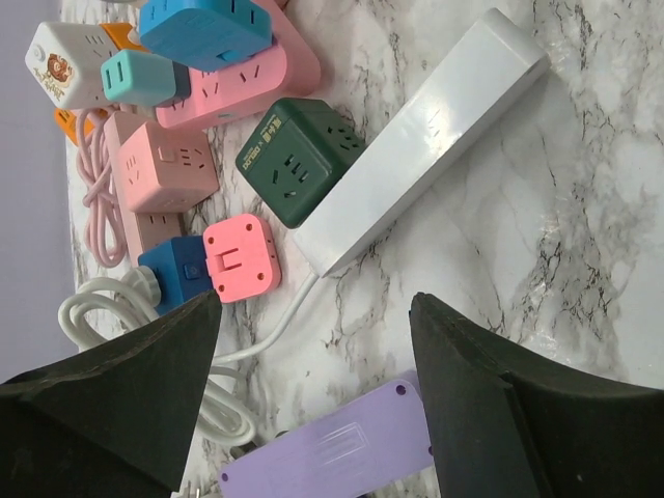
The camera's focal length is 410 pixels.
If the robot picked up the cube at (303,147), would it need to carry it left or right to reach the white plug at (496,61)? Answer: right
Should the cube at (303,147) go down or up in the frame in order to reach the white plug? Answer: up
